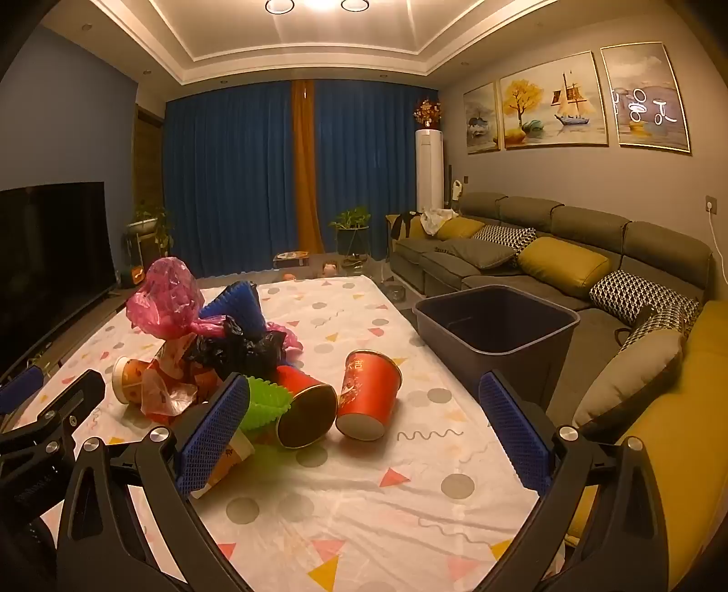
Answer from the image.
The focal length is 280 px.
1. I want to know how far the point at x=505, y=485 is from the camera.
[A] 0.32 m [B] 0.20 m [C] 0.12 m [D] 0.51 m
B
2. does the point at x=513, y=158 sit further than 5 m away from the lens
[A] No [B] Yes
A
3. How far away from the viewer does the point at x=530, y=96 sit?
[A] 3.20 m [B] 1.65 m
B
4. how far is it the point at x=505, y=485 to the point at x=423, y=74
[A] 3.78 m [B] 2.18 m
A
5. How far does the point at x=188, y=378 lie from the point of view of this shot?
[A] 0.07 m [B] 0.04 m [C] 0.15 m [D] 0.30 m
D
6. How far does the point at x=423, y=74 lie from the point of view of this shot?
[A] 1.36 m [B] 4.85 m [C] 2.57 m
C
